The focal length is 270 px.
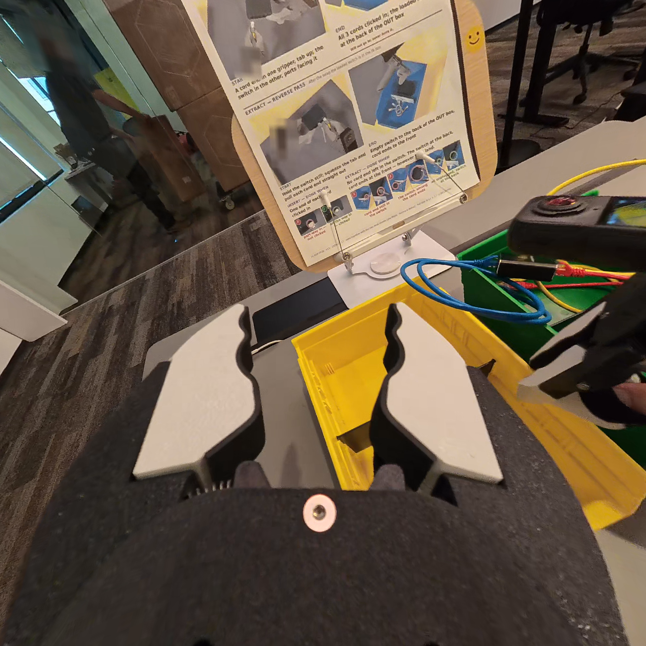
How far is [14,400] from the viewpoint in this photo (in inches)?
81.12

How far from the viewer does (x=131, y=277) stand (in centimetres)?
278.2

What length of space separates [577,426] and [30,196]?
5.435 m

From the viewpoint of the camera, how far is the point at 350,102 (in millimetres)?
338

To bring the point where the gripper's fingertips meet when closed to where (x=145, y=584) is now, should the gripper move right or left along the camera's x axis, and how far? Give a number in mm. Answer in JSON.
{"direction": "left", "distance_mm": 26}

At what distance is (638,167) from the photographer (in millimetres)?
514

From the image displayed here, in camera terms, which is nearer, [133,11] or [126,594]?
[126,594]

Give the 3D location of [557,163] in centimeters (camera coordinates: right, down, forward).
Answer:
(51.7, -35.2, 59.7)

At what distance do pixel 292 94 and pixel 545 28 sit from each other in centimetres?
260.3

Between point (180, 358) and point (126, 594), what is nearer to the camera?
point (126, 594)

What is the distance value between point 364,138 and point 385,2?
13.3cm

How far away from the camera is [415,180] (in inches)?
15.28

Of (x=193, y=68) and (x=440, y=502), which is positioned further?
(x=193, y=68)

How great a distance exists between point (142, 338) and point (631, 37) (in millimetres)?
4855

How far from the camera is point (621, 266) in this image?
0.147m

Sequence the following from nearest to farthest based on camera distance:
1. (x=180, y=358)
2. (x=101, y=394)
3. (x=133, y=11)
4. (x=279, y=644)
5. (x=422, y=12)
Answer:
(x=279, y=644) → (x=180, y=358) → (x=422, y=12) → (x=101, y=394) → (x=133, y=11)

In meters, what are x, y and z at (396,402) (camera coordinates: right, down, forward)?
(0.021, 0.022, 0.076)

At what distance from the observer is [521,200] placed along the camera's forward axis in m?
0.561

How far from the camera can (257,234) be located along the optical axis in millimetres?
2441

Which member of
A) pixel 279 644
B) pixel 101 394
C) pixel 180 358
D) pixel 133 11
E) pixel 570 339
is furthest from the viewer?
pixel 133 11

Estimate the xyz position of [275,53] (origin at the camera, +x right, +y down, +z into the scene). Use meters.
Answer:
(-0.054, -0.309, 0.311)

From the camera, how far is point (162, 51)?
2048 millimetres

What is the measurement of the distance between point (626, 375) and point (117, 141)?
13.242ft

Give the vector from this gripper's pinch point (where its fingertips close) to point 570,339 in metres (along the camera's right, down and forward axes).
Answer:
(0.204, 0.022, 0.078)

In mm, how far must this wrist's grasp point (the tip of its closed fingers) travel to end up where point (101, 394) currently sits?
2229

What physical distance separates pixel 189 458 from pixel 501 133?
2.917m

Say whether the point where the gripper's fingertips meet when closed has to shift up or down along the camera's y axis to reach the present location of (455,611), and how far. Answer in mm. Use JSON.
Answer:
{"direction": "down", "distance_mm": 50}
